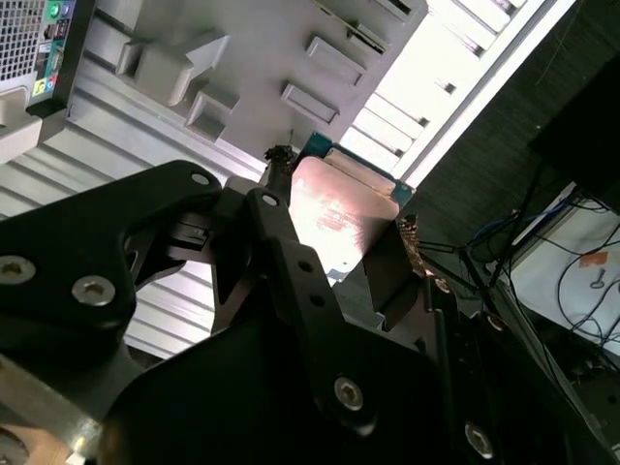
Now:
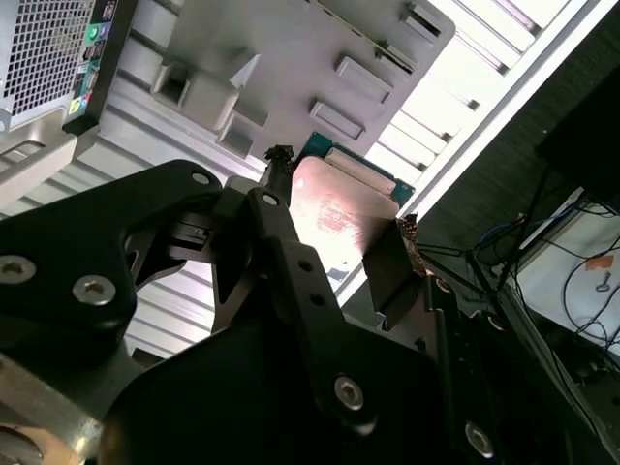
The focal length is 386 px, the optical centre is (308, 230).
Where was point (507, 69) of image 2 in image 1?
[482, 51]
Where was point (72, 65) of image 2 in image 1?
[31, 43]
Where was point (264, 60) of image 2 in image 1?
[235, 42]
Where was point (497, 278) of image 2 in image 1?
[490, 275]
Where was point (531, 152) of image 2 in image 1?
[524, 148]
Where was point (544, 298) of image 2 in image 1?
[538, 295]
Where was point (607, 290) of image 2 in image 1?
[602, 286]
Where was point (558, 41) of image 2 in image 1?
[533, 21]
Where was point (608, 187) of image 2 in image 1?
[600, 181]
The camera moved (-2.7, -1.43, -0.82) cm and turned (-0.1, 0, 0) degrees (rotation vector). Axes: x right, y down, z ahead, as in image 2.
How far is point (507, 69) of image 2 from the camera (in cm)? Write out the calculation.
Match in image 1: (482, 51)
Lens distortion: small
Without the rotation = (482, 51) rotated by (0.1, 0, 0) degrees = (482, 50)
Parallax in x = 482 - 507 = -25 px
Pixels from centre = 482 - 308 = 174 px
Depth = (focal length · move right - pixels from centre · move ahead) / parallax = (386 · (-2.7) - 174 · (-0.82)) / (-25) = (-1042.2 - (-142.68)) / (-25) = -899.52 / (-25) = 36.0 cm
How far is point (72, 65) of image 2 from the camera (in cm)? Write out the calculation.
Match in image 1: (31, 43)
Lens distortion: small
Without the rotation = (31, 43) rotated by (0.1, 0, 0) degrees = (31, 42)
Parallax in x = 31 - 72 = -41 px
Pixels from centre = 31 - 308 = -277 px
Depth = (focal length · move right - pixels from centre · move ahead) / parallax = (386 · (-2.7) - (-277) · (-0.82)) / (-41) = (-1042.2 - 227.14) / (-41) = -1269.34 / (-41) = 31.0 cm
